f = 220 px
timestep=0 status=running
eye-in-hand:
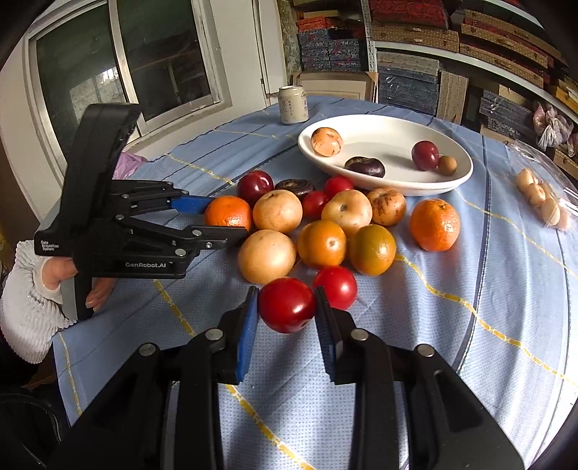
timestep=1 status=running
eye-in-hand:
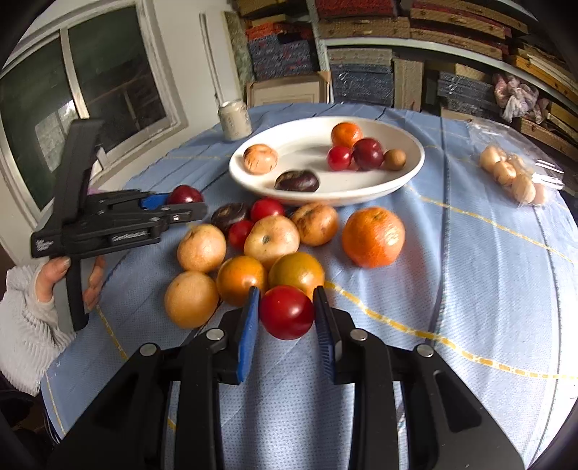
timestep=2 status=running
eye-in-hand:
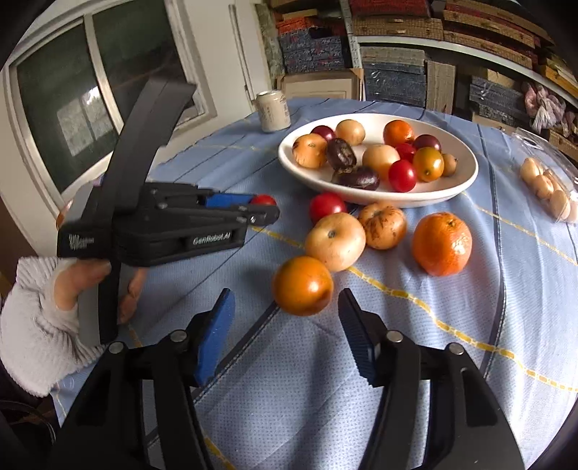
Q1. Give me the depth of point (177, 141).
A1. The picture puts point (177, 141) at a depth of 43.6 in.

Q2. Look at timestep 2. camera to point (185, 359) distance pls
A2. Point (185, 359) sits 2.4 in from the camera.

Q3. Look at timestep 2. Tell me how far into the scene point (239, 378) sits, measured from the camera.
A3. The estimated depth of point (239, 378) from the camera is 4.7 in.

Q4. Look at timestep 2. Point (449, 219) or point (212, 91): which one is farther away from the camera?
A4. Measured from the camera, the farther of point (449, 219) and point (212, 91) is point (212, 91).

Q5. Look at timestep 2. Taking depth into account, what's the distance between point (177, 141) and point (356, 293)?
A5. A straight line from point (177, 141) to point (356, 293) would be 52.1 in long.

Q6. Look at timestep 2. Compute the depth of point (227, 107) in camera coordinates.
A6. Point (227, 107) lies at roughly 50.6 in from the camera.

